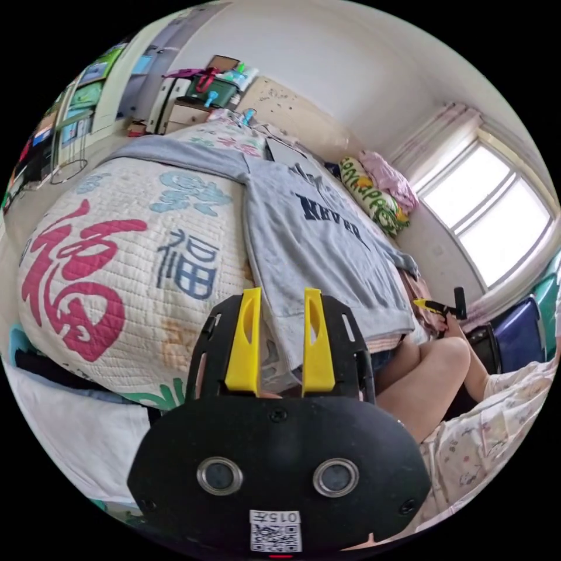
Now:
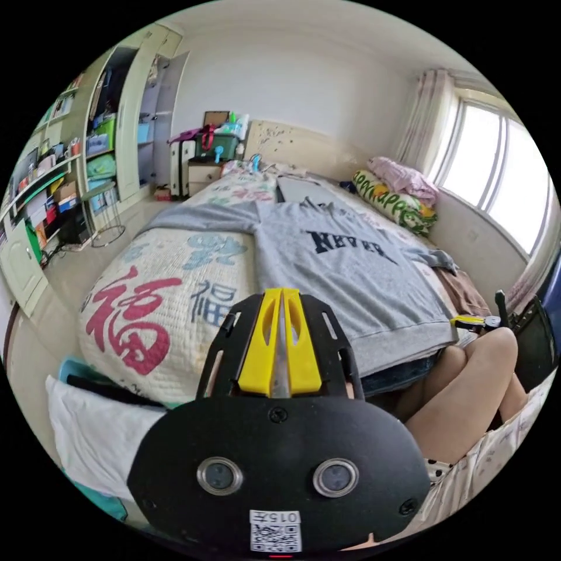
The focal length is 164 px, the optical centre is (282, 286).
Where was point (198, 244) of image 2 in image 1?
[172, 183]
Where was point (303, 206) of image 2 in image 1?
[292, 171]
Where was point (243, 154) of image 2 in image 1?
[236, 105]
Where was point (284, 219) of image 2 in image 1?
[273, 177]
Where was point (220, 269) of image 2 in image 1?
[198, 218]
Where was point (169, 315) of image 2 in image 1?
[125, 274]
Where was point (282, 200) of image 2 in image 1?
[271, 159]
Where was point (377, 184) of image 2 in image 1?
[363, 176]
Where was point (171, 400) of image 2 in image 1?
[128, 389]
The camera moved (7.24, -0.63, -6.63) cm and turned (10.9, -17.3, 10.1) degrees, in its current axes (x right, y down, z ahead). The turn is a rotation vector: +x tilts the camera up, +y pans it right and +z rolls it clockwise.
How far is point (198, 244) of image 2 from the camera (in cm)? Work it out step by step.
In image 1: (172, 183)
Lens distortion: too large to triangulate
Estimated depth ≈ 44.8 cm
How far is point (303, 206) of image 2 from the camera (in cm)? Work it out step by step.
In image 1: (292, 171)
Lens distortion: too large to triangulate
Estimated depth ≈ 80.7 cm
